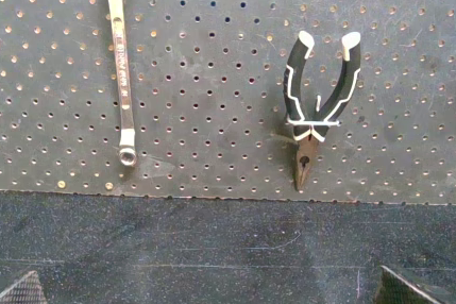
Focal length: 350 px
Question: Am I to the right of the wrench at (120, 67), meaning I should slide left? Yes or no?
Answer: Yes

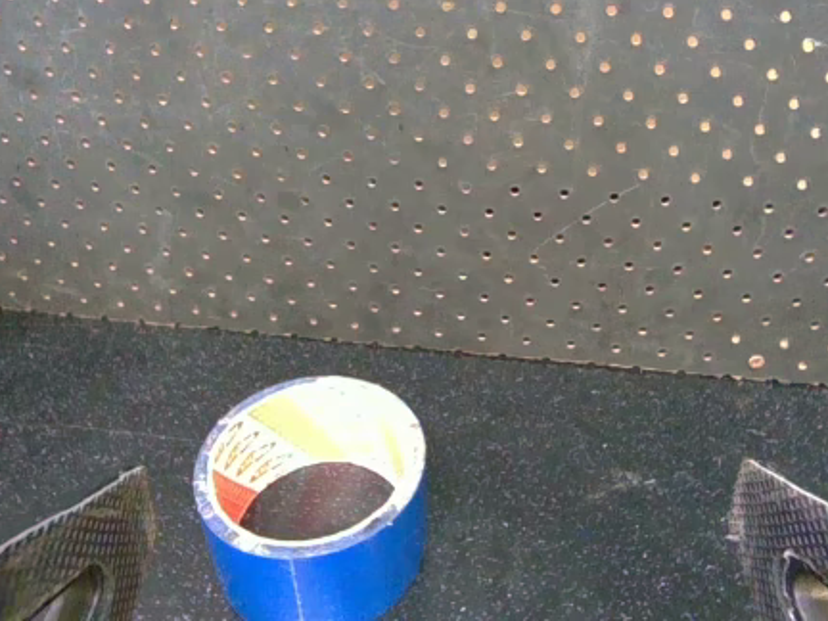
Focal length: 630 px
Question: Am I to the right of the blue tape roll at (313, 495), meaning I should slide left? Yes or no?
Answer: Yes

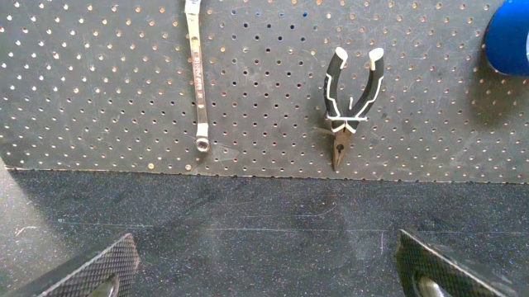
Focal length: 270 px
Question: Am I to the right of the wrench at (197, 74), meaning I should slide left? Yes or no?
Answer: Yes

